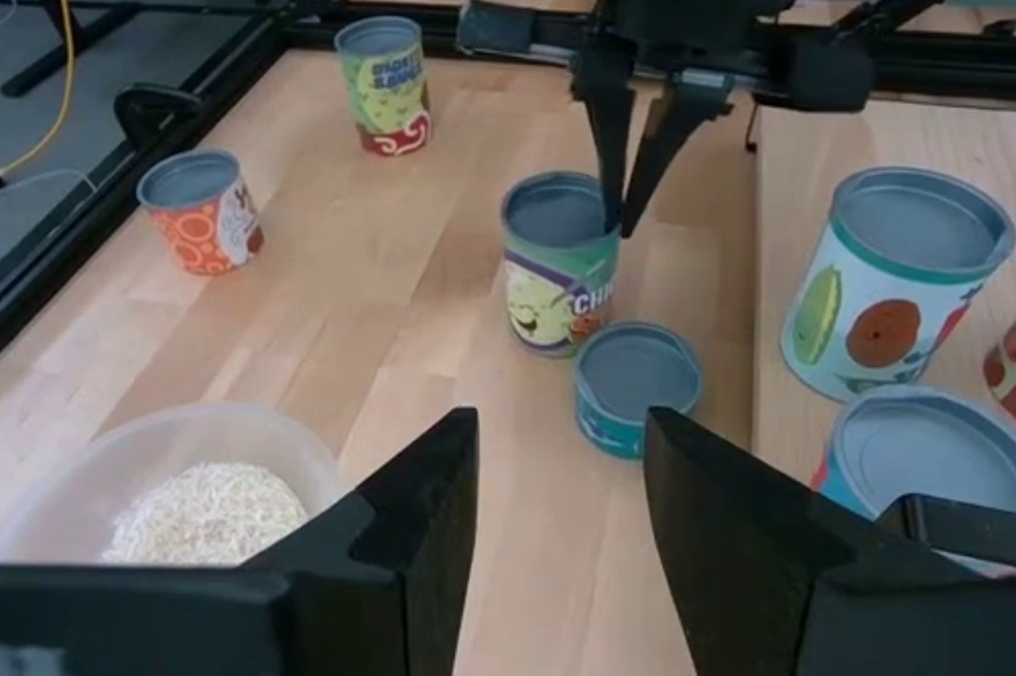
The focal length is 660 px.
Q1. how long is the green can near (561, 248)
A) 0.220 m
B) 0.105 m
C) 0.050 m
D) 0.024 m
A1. B

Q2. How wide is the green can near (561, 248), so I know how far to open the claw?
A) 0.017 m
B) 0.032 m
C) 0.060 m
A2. C

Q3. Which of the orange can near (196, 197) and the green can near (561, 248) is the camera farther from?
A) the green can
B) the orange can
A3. B

